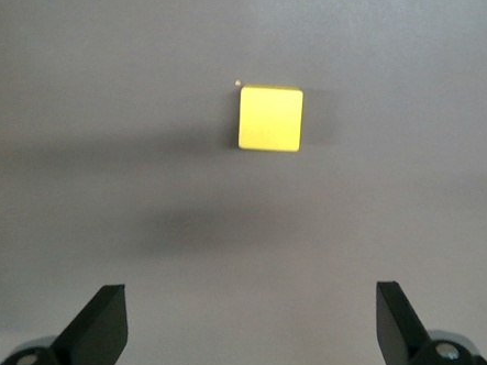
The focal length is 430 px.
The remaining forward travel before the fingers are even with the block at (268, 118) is 168 mm.
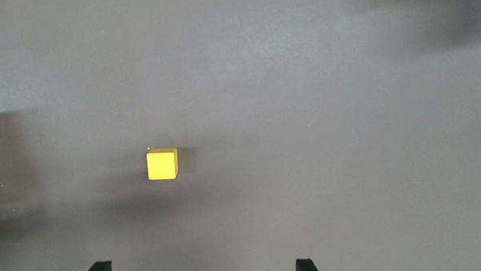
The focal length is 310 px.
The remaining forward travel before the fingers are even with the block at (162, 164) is 391 mm.
